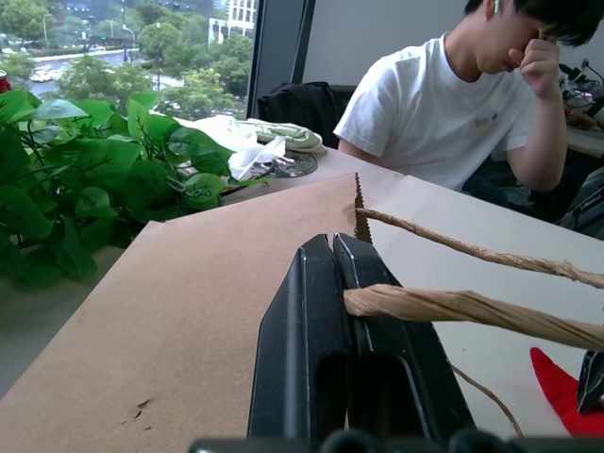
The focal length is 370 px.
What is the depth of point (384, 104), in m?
0.83
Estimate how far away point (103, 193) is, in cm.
32.6
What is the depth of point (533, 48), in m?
0.72
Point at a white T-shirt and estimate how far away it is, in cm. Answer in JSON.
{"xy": [432, 125], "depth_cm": 84.4}
